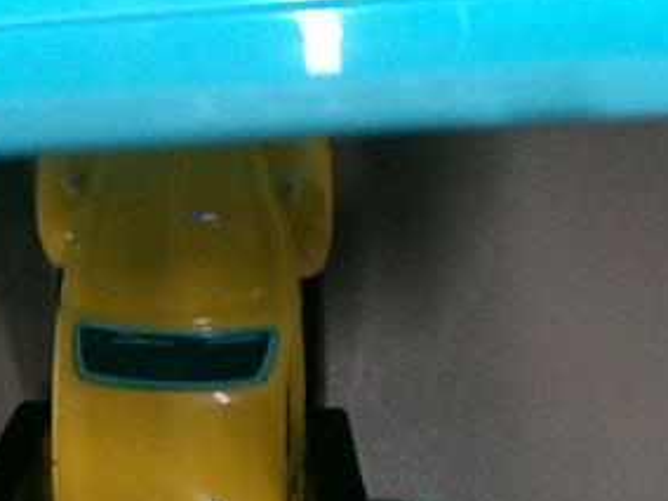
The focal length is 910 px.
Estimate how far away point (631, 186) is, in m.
0.163
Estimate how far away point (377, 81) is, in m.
0.146
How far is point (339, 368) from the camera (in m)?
0.169
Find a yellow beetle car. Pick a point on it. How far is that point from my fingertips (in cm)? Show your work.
Where the fingertips would meet: at (180, 491), depth ≈ 16.4 cm
Yellow beetle car: at (186, 248), depth ≈ 13.5 cm
Ahead = object depth − fingertip depth = 13.5 − 16.4 = -2.9 cm
Right of the fingertips ≈ 0.3 cm
Down from the fingertips ≈ -4.7 cm
Distance = √(ahead² + right² + down²) = √((-2.9)² + 0.3² + (-4.7)²) = 5.5 cm
